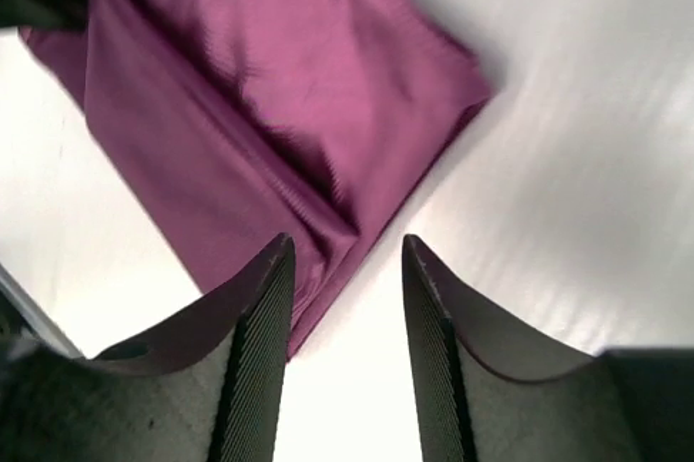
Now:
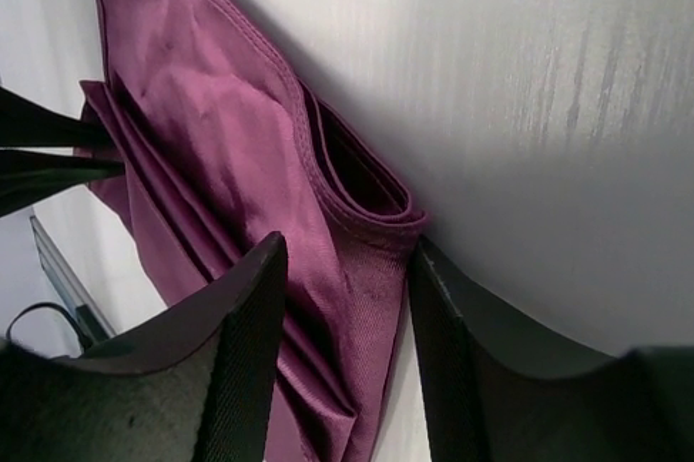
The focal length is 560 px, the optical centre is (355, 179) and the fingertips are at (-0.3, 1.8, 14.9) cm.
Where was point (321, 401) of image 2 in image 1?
[328, 226]
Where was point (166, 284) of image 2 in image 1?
[119, 145]
